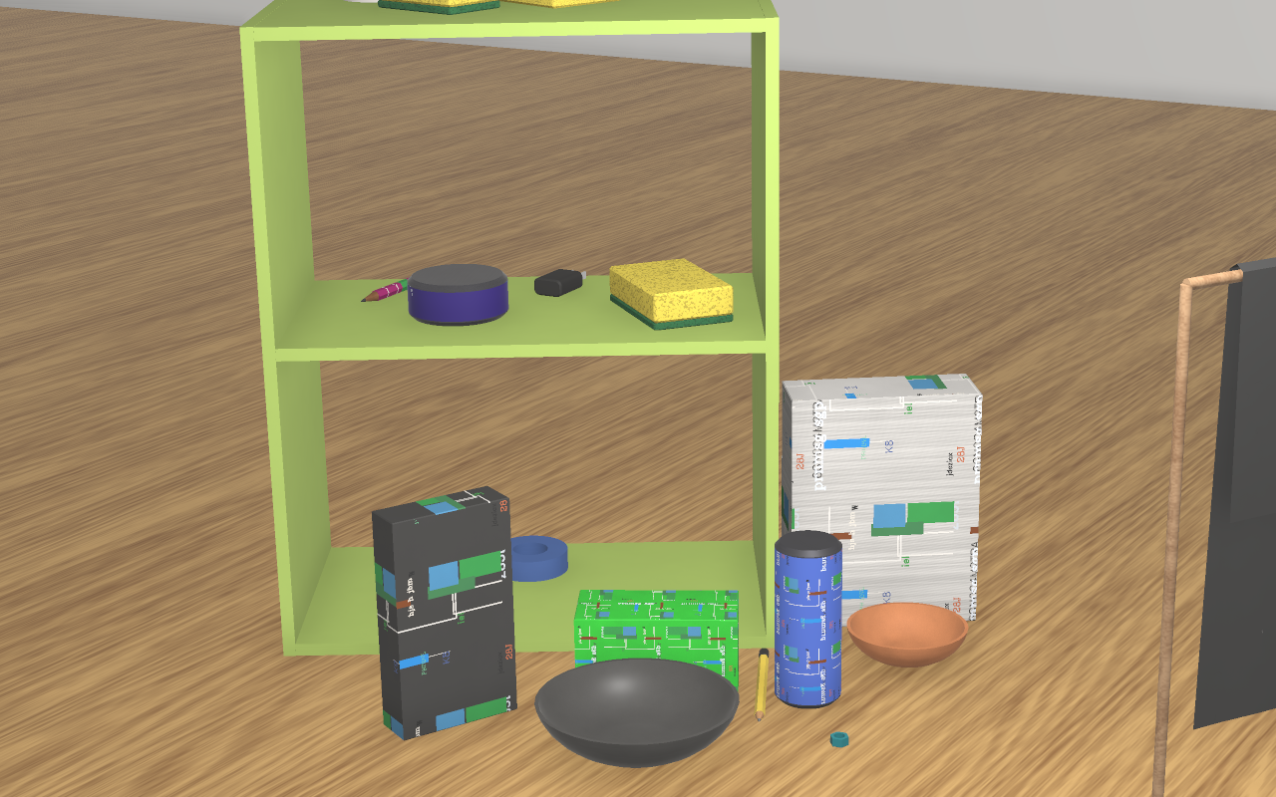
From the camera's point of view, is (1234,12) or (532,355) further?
(1234,12)

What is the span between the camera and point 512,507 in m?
2.22

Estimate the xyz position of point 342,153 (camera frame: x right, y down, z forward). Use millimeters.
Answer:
(-538, -446, 4046)

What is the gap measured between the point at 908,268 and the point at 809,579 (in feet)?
4.84

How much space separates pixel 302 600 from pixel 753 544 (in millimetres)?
431

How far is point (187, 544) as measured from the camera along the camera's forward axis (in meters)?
2.13

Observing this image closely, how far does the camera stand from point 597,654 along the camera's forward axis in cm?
176.5

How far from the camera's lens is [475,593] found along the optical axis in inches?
67.59

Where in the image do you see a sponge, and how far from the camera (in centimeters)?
(671, 294), 182.4 centimeters

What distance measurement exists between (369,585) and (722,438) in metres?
0.55

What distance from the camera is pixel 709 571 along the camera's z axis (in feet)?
6.61

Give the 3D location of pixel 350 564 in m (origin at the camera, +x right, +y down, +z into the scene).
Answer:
(-0.265, 0.153, 2.047)

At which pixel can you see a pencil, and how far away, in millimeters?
(762, 683), 1785 millimeters

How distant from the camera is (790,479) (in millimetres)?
1881

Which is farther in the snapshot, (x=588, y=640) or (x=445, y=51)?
(x=445, y=51)

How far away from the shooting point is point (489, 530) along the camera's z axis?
1.71m

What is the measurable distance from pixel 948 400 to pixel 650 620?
0.32 m

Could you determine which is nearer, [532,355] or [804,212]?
[532,355]

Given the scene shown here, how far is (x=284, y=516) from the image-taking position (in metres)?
1.84
